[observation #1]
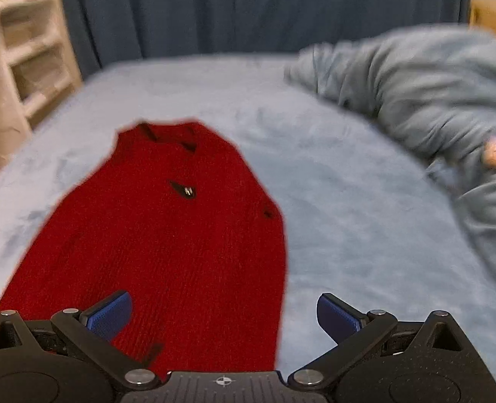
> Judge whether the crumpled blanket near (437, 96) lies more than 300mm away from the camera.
yes
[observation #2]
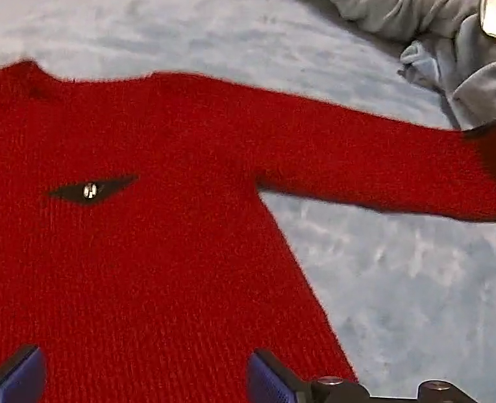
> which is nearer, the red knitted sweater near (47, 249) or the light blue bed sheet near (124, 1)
the red knitted sweater
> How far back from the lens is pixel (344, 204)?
442mm
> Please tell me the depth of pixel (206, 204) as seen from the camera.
405mm
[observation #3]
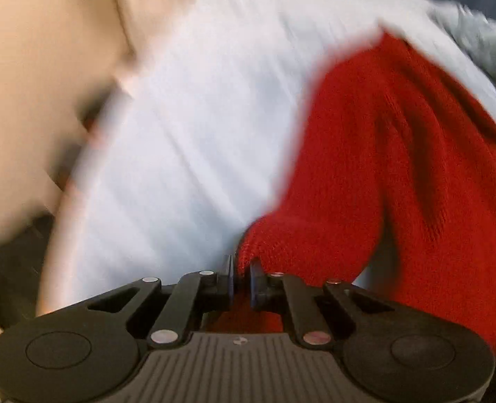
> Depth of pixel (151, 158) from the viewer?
313mm
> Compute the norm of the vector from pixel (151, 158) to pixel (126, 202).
67mm
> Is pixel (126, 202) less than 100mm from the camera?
no
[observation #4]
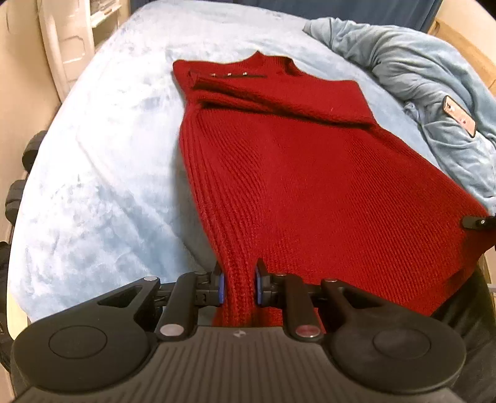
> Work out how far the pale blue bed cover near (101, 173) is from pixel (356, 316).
326mm
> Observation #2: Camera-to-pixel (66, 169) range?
419mm
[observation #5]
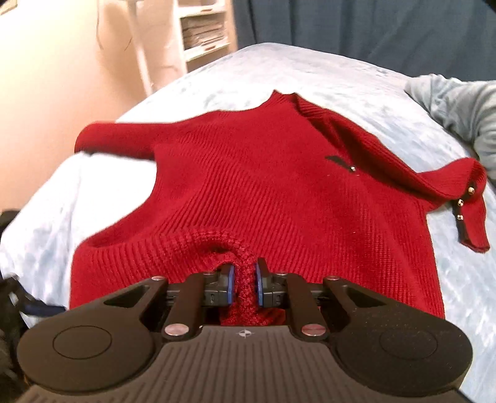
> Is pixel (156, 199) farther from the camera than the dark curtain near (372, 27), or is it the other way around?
the dark curtain near (372, 27)
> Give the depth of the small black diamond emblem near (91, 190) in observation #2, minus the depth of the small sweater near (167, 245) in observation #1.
64mm
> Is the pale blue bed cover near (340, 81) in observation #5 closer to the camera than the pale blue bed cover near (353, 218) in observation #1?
no
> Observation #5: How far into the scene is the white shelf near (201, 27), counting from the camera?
957mm
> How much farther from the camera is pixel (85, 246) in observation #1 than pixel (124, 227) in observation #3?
52mm
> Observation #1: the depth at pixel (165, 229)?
360mm
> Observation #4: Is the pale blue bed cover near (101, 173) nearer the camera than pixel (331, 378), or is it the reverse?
pixel (331, 378)
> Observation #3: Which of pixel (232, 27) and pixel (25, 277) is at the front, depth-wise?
pixel (25, 277)
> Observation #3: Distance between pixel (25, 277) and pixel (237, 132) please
457mm
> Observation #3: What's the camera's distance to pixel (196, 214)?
284mm
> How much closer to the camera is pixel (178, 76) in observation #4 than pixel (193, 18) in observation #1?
693mm
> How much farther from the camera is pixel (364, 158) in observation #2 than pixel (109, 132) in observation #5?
95mm
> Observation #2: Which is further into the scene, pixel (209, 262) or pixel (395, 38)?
pixel (395, 38)
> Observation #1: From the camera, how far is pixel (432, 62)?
452mm
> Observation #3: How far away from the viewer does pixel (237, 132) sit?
329mm
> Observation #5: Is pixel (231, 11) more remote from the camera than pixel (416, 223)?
yes
